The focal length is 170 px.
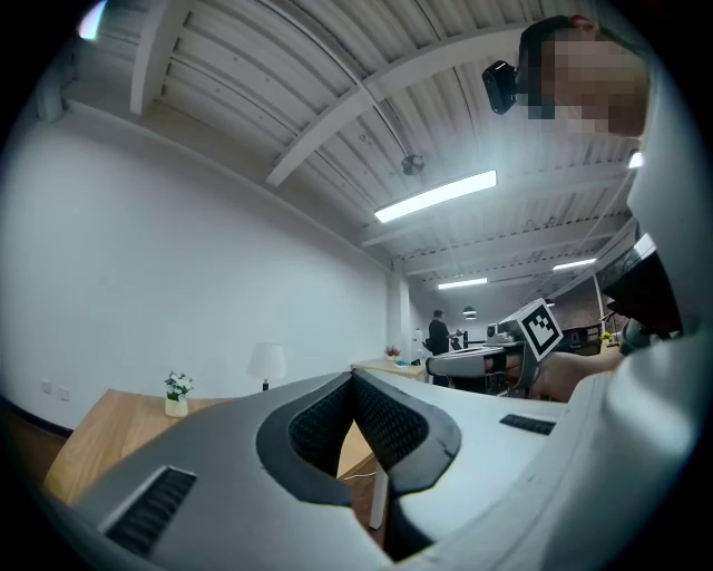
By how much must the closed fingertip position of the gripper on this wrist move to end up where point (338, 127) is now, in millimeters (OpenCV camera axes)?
(-118, -992, 693)

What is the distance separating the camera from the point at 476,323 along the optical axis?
381.6 centimetres

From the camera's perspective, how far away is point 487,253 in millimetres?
2209

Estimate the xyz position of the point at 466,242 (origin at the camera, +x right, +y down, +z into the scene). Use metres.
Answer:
(1.768, -0.638, 2.386)

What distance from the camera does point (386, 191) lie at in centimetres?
158.3

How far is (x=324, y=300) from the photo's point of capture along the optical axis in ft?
5.624

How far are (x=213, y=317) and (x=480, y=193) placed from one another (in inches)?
98.38

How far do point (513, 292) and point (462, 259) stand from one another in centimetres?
244.4

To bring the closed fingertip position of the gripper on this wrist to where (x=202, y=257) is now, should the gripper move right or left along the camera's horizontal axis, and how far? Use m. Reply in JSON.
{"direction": "left", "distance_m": 1.081}

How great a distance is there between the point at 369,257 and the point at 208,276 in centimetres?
187.9

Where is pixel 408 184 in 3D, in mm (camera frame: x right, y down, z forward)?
(511, -960, 1477)

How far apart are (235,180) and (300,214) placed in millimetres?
659

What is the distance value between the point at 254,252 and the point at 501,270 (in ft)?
14.926

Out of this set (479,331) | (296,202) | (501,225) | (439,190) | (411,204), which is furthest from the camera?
(479,331)

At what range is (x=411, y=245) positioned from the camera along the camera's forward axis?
262.6 centimetres

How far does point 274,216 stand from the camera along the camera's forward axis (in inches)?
54.48

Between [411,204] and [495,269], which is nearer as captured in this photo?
[411,204]

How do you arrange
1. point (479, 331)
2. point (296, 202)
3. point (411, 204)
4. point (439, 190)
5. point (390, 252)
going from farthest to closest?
point (479, 331) > point (390, 252) > point (296, 202) > point (411, 204) > point (439, 190)

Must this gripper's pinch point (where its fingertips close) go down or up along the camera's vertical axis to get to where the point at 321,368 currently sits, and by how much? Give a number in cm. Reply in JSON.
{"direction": "down", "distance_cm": 80.2}

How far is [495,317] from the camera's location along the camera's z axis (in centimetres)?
349.9

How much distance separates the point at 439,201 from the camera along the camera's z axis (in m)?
1.064

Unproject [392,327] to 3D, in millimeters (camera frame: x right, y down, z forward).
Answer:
(590, 733, 2633)

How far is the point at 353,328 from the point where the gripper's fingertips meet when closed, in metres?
1.950

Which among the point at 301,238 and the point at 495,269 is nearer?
the point at 301,238

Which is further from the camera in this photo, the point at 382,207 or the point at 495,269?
the point at 495,269

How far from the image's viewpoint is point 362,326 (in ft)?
6.999

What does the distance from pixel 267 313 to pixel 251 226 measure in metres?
0.725
